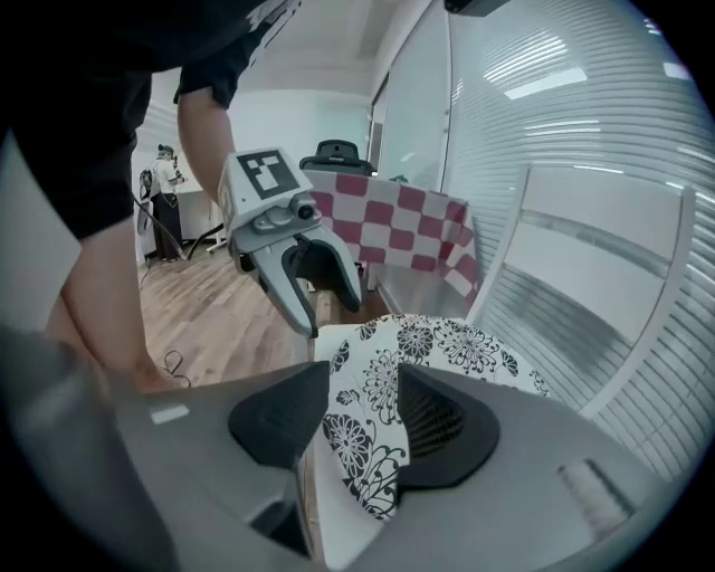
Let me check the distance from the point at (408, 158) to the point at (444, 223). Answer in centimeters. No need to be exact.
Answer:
Approx. 75 centimeters
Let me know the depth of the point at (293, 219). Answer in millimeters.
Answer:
Approx. 161 millimeters
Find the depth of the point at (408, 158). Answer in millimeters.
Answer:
Approx. 938 millimeters
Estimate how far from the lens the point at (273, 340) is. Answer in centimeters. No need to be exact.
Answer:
Approx. 83 centimeters
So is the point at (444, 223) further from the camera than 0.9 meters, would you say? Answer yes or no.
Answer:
No
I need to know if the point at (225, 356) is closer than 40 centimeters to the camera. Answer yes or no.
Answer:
No
